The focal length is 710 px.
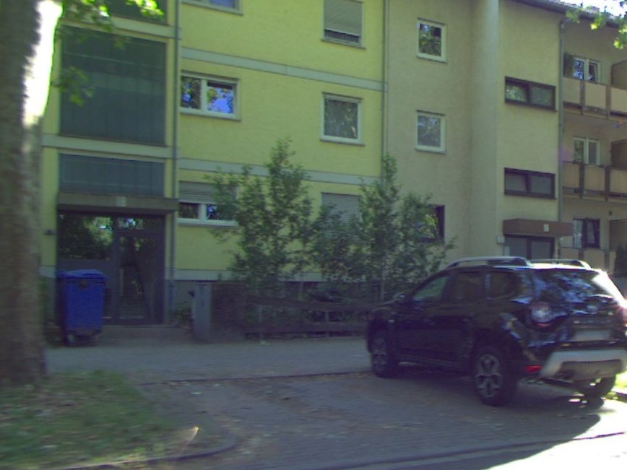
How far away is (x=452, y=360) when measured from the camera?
868cm

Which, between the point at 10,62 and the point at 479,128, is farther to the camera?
the point at 479,128

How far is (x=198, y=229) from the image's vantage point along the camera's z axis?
62.6 feet

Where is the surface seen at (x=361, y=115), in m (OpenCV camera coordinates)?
(1.47, -3.39, 21.14)

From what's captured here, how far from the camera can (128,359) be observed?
11.0 m

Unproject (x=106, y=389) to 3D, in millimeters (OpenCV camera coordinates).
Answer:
(-2164, 1591, 7868)

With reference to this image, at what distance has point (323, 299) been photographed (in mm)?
15104

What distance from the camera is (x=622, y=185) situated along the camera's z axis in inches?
940

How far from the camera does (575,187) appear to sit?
25617 millimetres

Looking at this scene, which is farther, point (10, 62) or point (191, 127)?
point (191, 127)

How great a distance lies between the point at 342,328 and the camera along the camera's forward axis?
16.0 meters

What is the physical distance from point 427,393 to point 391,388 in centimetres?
58

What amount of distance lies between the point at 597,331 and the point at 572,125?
1838 cm

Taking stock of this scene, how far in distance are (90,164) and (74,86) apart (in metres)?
5.66

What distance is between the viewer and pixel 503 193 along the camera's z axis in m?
21.4

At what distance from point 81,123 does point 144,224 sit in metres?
3.54

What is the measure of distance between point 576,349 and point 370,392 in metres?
2.48

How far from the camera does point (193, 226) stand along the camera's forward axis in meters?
19.1

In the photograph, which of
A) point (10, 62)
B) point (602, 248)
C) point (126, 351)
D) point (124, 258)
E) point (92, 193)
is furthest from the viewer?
point (602, 248)

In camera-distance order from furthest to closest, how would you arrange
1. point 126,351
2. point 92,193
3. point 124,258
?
point 124,258 > point 92,193 > point 126,351

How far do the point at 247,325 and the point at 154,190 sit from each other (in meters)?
3.81

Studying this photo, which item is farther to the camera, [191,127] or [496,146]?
[496,146]

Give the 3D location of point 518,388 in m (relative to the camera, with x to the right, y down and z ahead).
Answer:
(2.61, 1.88, 8.74)
